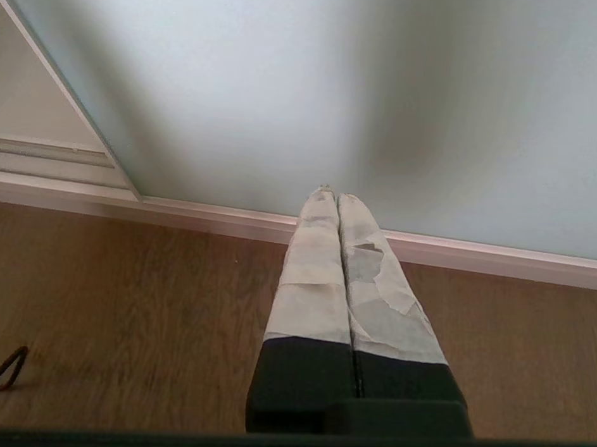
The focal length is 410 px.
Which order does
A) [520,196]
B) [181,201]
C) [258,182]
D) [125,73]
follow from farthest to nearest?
[181,201] > [258,182] > [520,196] > [125,73]

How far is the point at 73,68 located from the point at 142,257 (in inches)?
15.26

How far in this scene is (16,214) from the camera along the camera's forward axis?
2.652ft

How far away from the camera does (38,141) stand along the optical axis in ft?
2.612

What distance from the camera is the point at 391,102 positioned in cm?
44.6

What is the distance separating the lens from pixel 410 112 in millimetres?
454

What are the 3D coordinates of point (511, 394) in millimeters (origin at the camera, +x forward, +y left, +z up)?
(693, -365, -295)

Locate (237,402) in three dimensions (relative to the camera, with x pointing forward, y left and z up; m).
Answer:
(0.670, 0.104, -0.298)

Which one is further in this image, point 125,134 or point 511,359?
point 511,359

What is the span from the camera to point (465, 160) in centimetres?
51.1

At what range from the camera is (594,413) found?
0.683 metres

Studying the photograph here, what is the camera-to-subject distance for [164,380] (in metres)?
0.681

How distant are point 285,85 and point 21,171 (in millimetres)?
612

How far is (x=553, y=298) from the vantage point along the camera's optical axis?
0.770 meters

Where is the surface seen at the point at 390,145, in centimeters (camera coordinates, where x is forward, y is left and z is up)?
(50.9, -11.4, 9.8)

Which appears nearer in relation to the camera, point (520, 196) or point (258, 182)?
point (520, 196)

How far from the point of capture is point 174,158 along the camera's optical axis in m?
0.625

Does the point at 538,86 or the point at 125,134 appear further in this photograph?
the point at 125,134

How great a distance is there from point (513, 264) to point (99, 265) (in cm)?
77.4

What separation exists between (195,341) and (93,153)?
1.385 feet

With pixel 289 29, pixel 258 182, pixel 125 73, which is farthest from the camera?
pixel 258 182

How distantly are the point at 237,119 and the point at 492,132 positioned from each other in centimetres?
30.6

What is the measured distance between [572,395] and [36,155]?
108.7 centimetres
